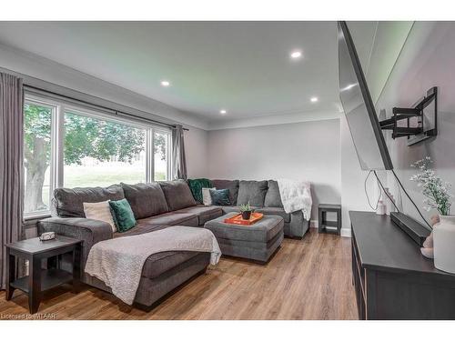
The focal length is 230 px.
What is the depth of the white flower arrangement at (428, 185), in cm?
99.8
